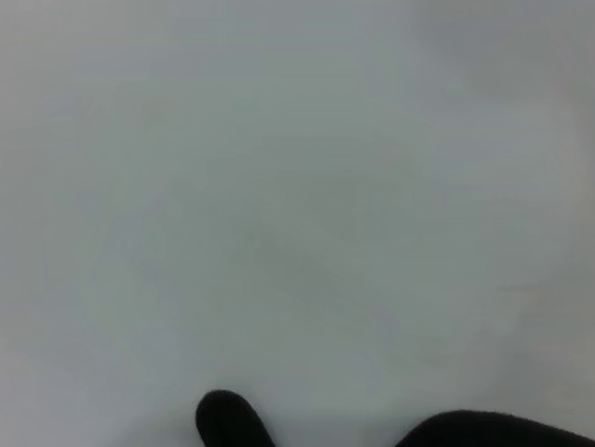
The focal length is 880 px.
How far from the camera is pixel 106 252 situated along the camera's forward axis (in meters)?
0.270

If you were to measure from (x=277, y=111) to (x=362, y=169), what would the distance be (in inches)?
1.39

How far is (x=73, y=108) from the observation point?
295 mm

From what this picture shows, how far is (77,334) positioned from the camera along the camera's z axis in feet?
0.851

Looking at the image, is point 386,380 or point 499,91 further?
point 499,91

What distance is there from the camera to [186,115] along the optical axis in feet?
0.950

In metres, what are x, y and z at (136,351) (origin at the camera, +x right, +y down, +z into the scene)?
(-0.047, 0.037, 0.255)

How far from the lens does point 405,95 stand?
285 millimetres

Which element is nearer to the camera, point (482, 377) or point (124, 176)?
point (482, 377)

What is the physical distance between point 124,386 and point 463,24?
158mm

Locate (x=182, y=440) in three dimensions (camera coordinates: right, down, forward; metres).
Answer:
(-0.032, 0.060, 0.243)

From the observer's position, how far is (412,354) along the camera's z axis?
24.8 cm

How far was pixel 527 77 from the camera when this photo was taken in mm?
284

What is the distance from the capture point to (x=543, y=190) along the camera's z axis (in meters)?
0.267

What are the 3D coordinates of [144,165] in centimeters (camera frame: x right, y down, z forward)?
(-4.9, -1.9, 28.3)

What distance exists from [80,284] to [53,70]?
0.081 m

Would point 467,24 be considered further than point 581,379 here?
Yes

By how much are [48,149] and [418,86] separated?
12.1 cm

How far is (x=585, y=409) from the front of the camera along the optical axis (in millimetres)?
237

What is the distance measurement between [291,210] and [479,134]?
2.43 inches

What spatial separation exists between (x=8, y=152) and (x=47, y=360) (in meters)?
0.075
